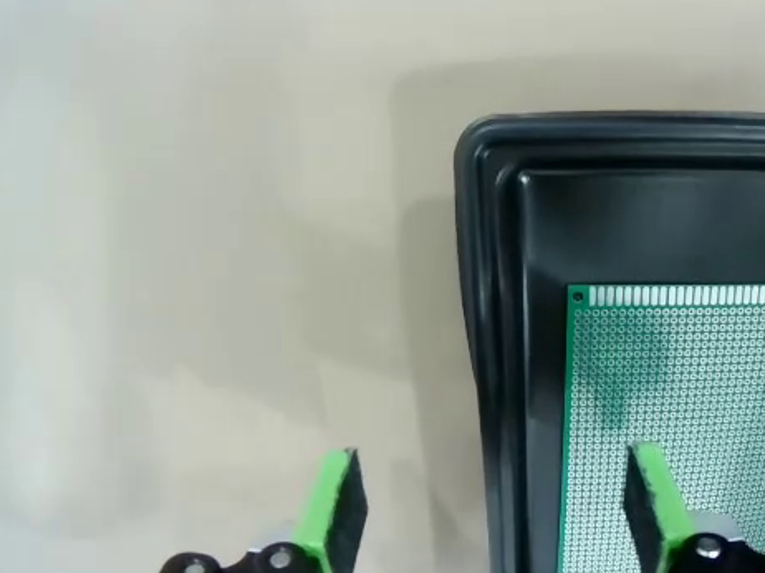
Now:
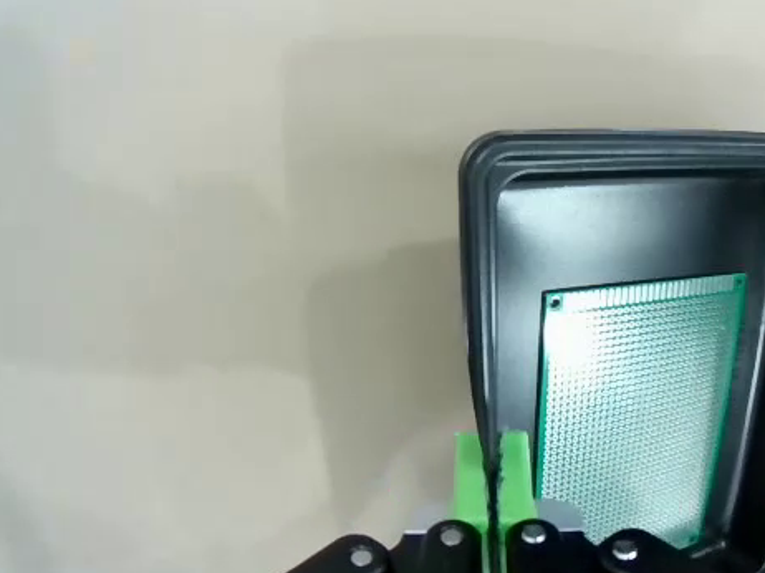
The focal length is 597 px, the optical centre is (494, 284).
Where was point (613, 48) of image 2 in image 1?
out of view
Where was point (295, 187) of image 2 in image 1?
[279, 112]
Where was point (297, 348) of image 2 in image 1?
[278, 286]
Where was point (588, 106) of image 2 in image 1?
[621, 22]
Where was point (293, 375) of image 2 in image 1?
[275, 315]
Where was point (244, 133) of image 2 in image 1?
[232, 57]
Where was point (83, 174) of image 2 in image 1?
[94, 102]
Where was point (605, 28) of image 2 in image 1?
out of view
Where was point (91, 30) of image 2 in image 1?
out of view
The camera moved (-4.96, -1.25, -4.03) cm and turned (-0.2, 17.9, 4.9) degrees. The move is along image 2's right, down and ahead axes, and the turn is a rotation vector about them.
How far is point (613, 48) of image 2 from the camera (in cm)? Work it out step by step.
In image 1: out of view, so can't triangulate
Depth by eye ≈ 18.5 cm
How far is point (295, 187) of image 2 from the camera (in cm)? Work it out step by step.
In image 1: (279, 112)
Lens distortion: too large to triangulate
Depth by eye ≈ 16.8 cm
